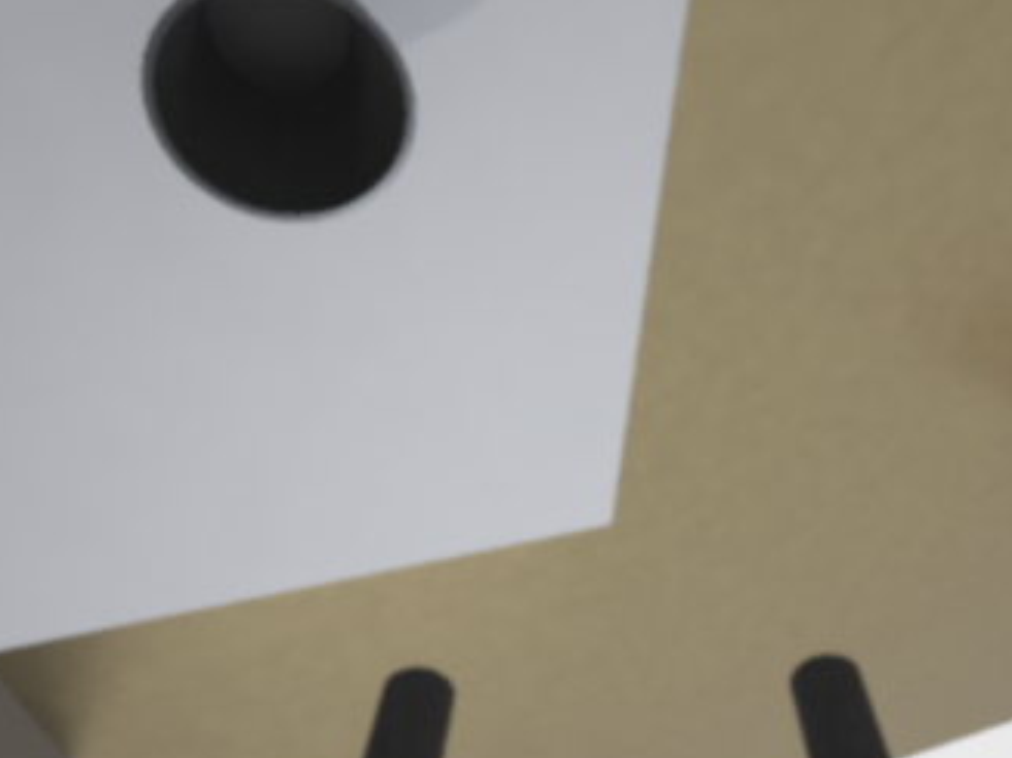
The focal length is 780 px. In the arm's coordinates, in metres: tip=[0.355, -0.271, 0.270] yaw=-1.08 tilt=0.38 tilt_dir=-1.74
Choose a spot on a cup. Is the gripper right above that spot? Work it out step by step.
Cup: pixel (276, 88)
Where the gripper would land: (401, 75)
Gap right in the image ≈ -0.052 m
Gap up in the image ≈ 0.004 m
Image right, in the arm's axes = (cos(yaw), sin(yaw)) = (cos(-1.08), sin(-1.08)) = (0.471, -0.882)
Image up, in the arm's axes = (-sin(yaw), cos(yaw)) = (0.882, 0.471)
Move = gap right × image right + gap up × image up = -0.052 × (0.471, -0.882) + 0.004 × (0.882, 0.471) = (-0.021, 0.048) m
New position = tip + move = (0.355, -0.271) + (-0.021, 0.048) = (0.334, -0.223) m
Length of the move = √((-0.021)² + 0.048²) = 0.052 m
Lined up (within 0.02 m)? 0.052 ≥ 0.02, so no
